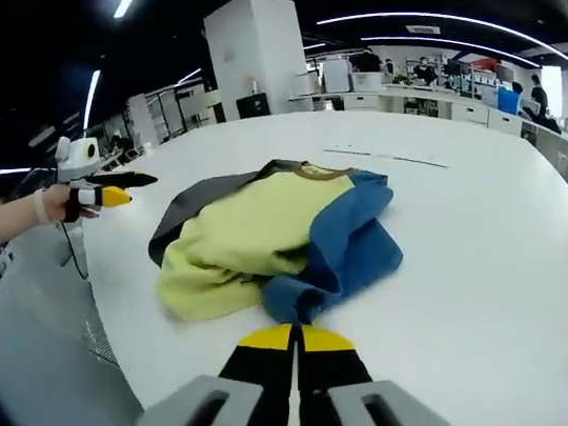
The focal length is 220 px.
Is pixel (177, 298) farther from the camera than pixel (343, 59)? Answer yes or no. no
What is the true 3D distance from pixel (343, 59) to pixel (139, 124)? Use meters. 5.644 meters
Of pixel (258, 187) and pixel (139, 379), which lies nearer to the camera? pixel (139, 379)
